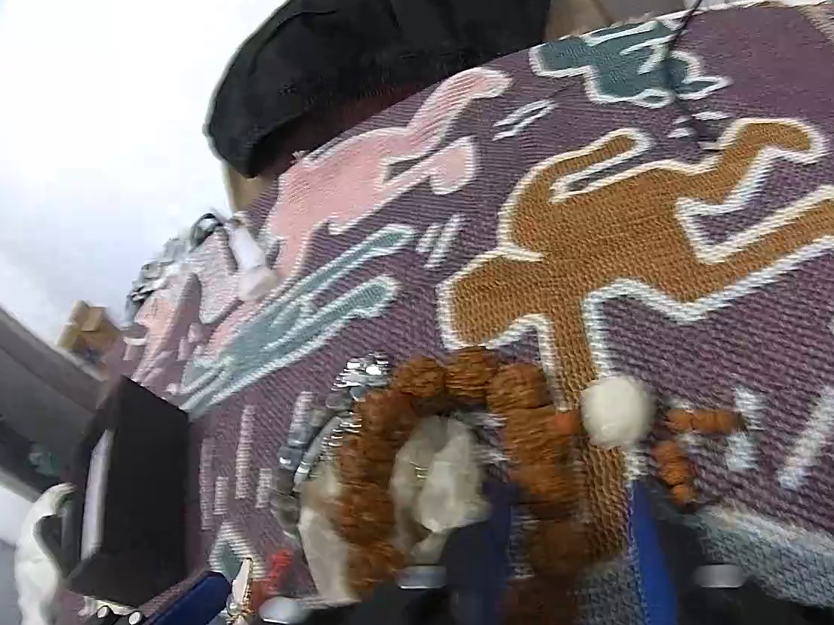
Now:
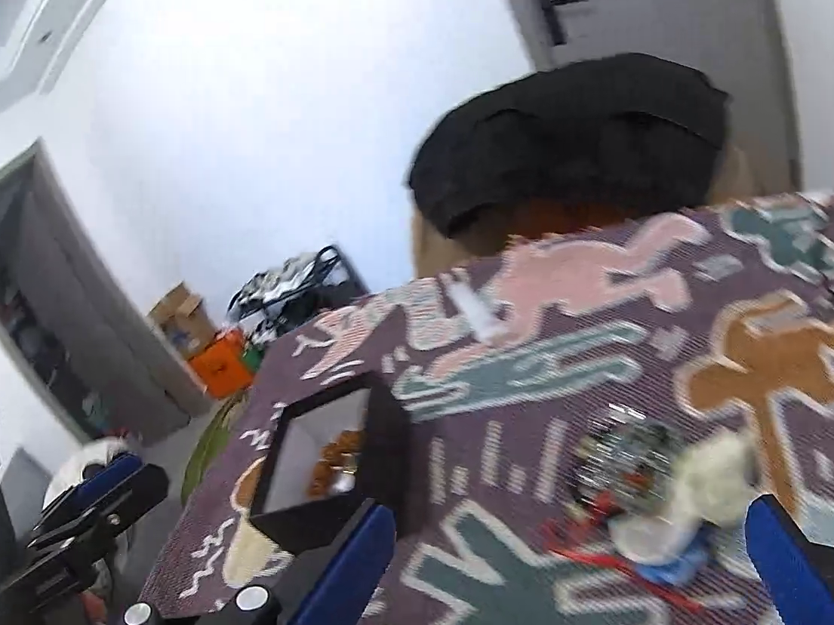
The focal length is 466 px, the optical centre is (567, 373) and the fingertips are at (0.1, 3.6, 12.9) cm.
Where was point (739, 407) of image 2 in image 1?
[529, 326]
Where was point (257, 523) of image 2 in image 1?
[74, 586]
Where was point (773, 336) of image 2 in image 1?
[592, 194]
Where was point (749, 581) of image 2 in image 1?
out of view
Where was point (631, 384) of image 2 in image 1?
[380, 317]
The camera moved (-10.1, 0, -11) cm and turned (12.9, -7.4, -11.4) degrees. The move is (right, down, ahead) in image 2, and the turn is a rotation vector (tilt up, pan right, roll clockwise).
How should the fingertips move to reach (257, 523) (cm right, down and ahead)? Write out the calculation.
Same point in image 1: (74, 586)
Lens distortion: too large to triangulate
Estimated depth ≈ 25.9 cm
Right of the camera ≈ -21.6 cm
Down from the camera ≈ 10.5 cm
Offset = (right, down, depth) − fingertips = (-21.6, 10.5, 25.9) − (0.1, 3.6, 12.9) = (-21.7, 6.9, 13.0) cm
Between the fingers? no
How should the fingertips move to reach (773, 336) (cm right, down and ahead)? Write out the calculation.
Same point in image 1: (592, 194)
Lens distortion: too large to triangulate
Estimated depth ≈ 31.4 cm
Right of the camera ≈ 15.0 cm
Down from the camera ≈ -2.7 cm
Offset = (right, down, depth) − fingertips = (15.0, -2.7, 31.4) − (0.1, 3.6, 12.9) = (14.9, -6.3, 18.5) cm
Between the fingers? no
